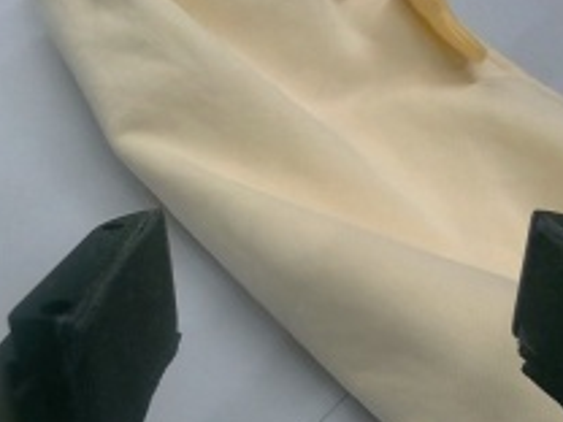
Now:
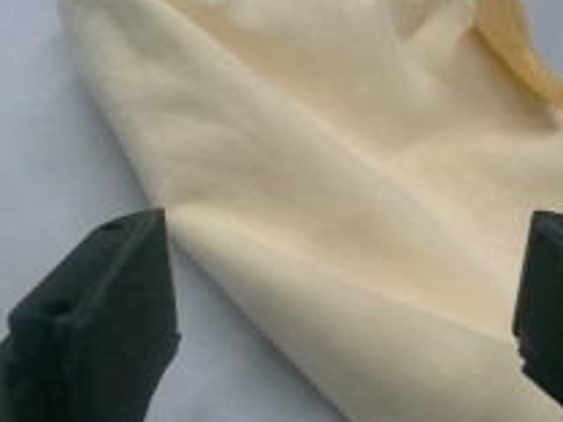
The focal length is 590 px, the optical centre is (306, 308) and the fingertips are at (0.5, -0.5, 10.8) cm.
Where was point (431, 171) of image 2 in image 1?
[362, 117]
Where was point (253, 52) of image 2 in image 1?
[195, 3]
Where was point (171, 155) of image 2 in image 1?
[121, 89]
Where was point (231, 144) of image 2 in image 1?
[174, 80]
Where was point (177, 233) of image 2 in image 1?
[124, 156]
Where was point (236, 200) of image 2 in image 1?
[178, 129]
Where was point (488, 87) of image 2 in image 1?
[412, 45]
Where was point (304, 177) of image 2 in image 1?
[237, 109]
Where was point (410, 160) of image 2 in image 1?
[343, 108]
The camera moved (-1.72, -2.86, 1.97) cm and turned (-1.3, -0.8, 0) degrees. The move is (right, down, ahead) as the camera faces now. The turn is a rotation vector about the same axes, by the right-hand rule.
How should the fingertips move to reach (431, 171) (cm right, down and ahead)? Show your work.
In image 1: (362, 117)
Lens distortion: small
Corrected for the turn = (362, 117) rotated by (1.3, 0.8, 0) degrees = (371, 102)
Parallax in y = 102 - 171 = -69 px
Pixels from centre = 102 - 308 = -206 px
Depth = (focal length * move down - pixels from centre * move ahead) / parallax = (590 * (-2.86) - (-206) * 1.97) / (-69) = (-1687.4 - (-405.82)) / (-69) = -1281.58 / (-69) = 18.6 cm
Right of the camera = (x - centre x) * depth / focal length = (431 - 306) * 18.6 / 590 = 3.9 cm
Down from the camera = (y - centre y) * depth / focal length = (171 - 308) * 18.6 / 590 = -4.3 cm
From the fingertips = (right, down, depth) - fingertips = (3.9, -4.3, 18.6) - (0.5, -0.5, 10.8) = (3.4, -3.8, 7.8) cm
Would closing now pinch that exact spot? no
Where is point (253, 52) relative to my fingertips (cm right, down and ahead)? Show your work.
In image 1: (195, 3)
Lens distortion: small
Corrected for the turn = (195, 3) rotated by (1.3, 0.8, 0) degrees = (202, -13)
Parallax in y = -13 - 52 = -65 px
Pixels from centre = -13 - 308 = -321 px
Depth = (focal length * move down - pixels from centre * move ahead) / parallax = (590 * (-2.86) - (-321) * 1.97) / (-65) = (-1687.4 - (-632.37)) / (-65) = -1055.03 / (-65) = 16.2 cm
Right of the camera = (x - centre x) * depth / focal length = (253 - 306) * 16.2 / 590 = -1.5 cm
Down from the camera = (y - centre y) * depth / focal length = (52 - 308) * 16.2 / 590 = -7.0 cm
From the fingertips = (right, down, depth) - fingertips = (-1.5, -7.0, 16.2) - (0.5, -0.5, 10.8) = (-2.0, -6.5, 5.4) cm
Would closing now pinch that exact spot? no
